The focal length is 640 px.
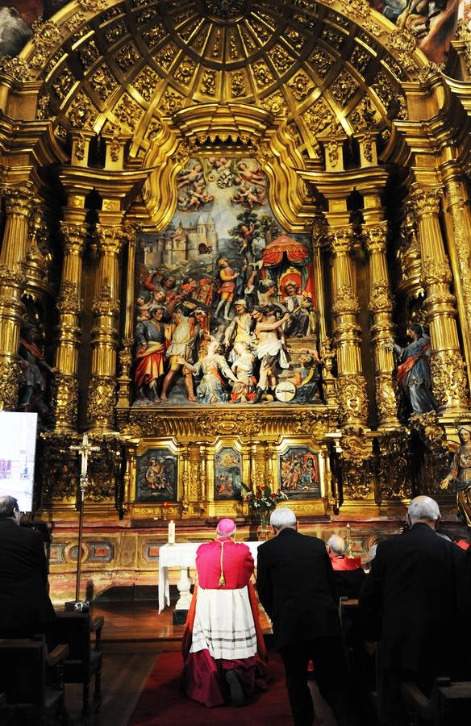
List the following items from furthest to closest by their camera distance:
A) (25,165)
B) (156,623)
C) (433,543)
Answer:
(25,165) > (156,623) > (433,543)

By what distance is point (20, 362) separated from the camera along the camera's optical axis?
35.9 feet

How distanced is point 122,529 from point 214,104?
897 centimetres

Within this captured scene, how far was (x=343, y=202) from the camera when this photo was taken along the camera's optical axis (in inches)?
520

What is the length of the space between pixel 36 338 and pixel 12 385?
156 cm

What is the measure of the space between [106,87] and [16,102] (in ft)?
8.42

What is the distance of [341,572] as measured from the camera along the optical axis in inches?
206

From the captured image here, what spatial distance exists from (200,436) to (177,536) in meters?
1.86

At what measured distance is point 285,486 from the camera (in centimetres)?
1172

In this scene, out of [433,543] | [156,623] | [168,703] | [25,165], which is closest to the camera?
[433,543]

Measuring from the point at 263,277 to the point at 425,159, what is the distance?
3860mm

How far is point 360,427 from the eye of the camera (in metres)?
11.7

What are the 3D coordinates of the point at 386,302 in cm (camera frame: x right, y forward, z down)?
(290, 1226, -115)

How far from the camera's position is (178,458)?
11836 mm

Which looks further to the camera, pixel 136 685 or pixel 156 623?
pixel 156 623

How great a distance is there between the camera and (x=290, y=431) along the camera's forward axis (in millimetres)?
12023

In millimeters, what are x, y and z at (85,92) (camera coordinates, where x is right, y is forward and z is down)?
(-3213, 13711, -5811)

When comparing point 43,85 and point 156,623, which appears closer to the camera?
point 156,623

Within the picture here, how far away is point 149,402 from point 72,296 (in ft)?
8.22

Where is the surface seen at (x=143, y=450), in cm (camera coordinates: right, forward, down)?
(-170, 1185, 162)

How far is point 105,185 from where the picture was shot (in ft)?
42.4

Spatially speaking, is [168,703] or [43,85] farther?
[43,85]

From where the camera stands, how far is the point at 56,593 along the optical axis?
1002cm
